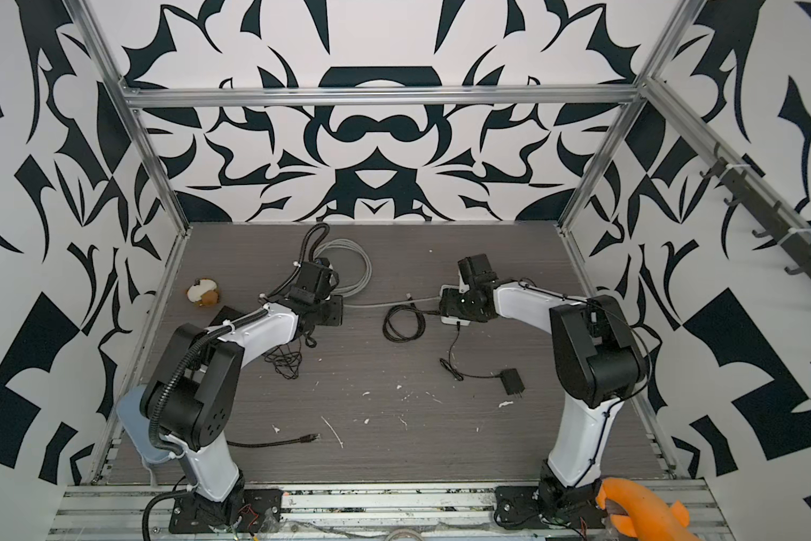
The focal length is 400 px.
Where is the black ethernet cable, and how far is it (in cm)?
(310, 438), 83.4 cm
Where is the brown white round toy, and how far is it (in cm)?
(205, 293), 104.4 cm
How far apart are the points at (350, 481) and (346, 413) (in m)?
0.136
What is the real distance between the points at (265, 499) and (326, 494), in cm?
11.5
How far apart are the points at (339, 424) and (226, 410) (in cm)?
39.9
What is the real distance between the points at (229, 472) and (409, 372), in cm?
44.8
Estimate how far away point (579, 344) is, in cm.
53.9
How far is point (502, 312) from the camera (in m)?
0.740
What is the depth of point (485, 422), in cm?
86.3
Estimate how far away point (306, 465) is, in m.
0.814
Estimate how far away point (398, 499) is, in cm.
77.3
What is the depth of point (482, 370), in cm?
93.7
